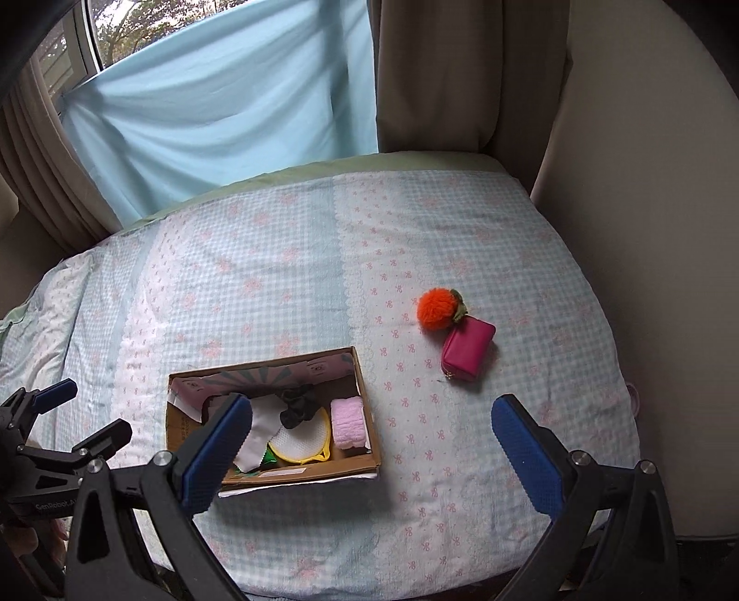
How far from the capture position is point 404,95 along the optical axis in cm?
62.5

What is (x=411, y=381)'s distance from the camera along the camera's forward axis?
1.506ft

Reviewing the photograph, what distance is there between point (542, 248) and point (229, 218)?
0.811 m

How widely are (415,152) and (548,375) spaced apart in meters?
0.737

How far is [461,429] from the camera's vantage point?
0.410 m

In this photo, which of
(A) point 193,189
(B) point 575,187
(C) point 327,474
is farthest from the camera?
(A) point 193,189

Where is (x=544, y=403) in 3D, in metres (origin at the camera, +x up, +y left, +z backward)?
(-0.149, -0.301, -0.406)

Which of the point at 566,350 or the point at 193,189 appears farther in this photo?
the point at 193,189

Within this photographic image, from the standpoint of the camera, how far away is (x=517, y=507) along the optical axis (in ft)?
1.077

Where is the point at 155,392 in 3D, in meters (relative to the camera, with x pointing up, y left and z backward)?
(-0.161, 0.458, -0.462)

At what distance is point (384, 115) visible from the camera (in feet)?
2.302

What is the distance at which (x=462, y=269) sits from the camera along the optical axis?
551mm

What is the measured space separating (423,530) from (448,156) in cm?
94.6

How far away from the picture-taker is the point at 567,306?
1.612ft

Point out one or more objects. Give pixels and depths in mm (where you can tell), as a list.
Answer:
- magenta pouch [467, 348]: 436 mm
- beige wall [647, 184]
- orange pompom [437, 309]: 454 mm
- open cardboard box [359, 389]: 361 mm
- blue curtain [221, 96]: 658 mm
- pink fluffy roll [349, 423]: 385 mm

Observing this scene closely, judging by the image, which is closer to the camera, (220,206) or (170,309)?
(170,309)

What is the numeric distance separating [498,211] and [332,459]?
25.70 inches

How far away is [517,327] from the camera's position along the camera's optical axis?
0.482 meters
